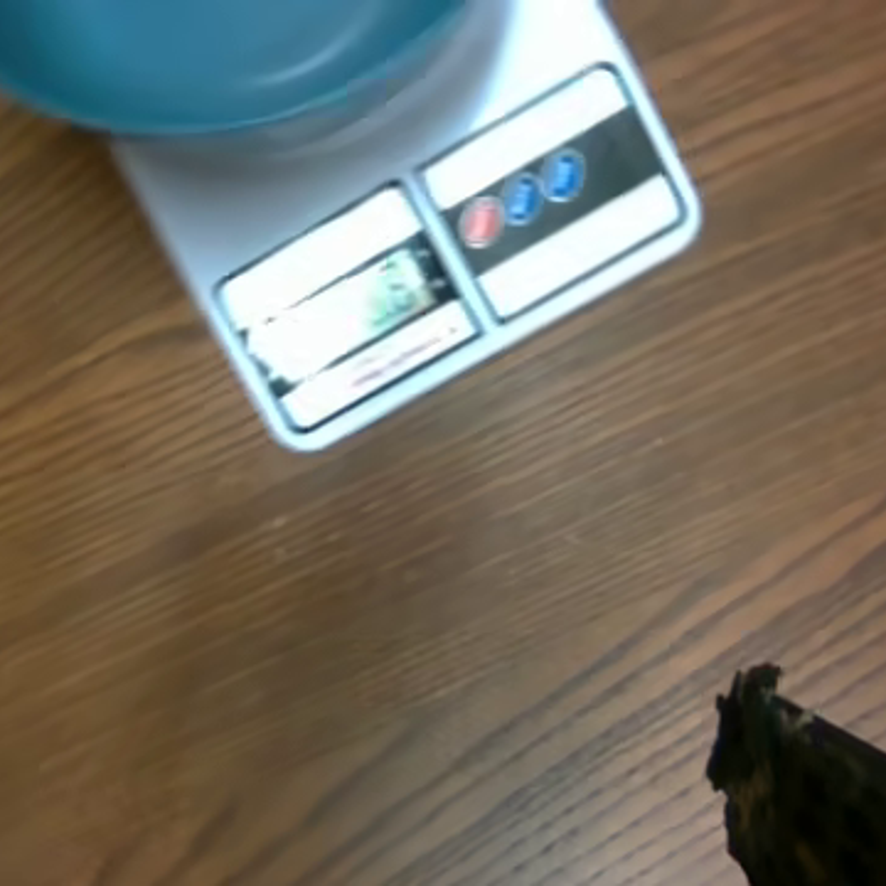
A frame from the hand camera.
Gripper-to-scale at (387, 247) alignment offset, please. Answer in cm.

Needs 1.2 cm to the right and 1.8 cm up to point at the scale.

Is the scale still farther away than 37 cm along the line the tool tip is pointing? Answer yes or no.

No.

